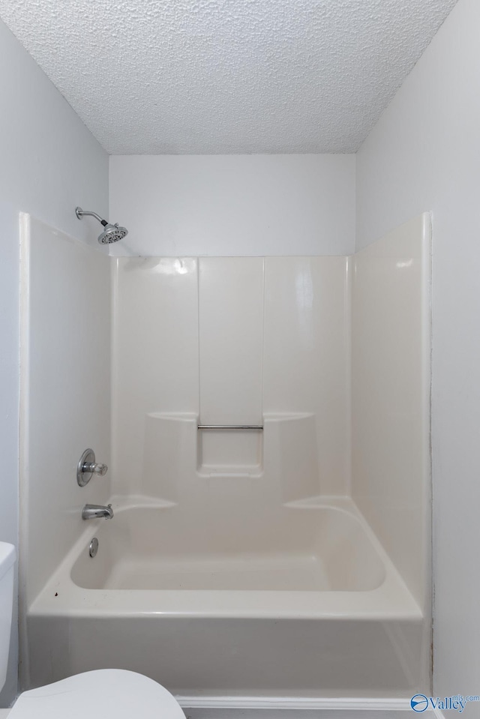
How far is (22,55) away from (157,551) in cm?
217

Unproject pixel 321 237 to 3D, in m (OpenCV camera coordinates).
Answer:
(0.44, -0.66, 2.09)

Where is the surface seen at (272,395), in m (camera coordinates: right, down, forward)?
(0.18, 0.20, 2.10)

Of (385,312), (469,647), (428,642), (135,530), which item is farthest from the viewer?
(135,530)

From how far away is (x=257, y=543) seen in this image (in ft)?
6.79

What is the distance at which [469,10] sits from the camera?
103cm

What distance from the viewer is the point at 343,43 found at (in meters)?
1.23

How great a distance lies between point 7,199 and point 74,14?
565 mm

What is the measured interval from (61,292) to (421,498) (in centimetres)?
150

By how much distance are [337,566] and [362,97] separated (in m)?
2.08

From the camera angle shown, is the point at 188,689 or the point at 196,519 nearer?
the point at 188,689

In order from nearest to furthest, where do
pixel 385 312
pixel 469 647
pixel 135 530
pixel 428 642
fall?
pixel 469 647 < pixel 428 642 < pixel 385 312 < pixel 135 530

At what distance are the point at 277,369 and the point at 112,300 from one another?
0.97 metres

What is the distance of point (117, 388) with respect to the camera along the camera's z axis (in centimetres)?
211

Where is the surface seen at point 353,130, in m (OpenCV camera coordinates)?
(0.53, -1.07, 1.81)

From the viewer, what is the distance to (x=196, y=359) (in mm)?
2100

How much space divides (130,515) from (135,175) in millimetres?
1814

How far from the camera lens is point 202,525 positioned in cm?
207

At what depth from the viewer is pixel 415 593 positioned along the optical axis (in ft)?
4.30

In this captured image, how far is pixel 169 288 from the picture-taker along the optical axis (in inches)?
82.0

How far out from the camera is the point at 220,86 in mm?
1453

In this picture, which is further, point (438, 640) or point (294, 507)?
point (294, 507)

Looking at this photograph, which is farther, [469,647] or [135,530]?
[135,530]
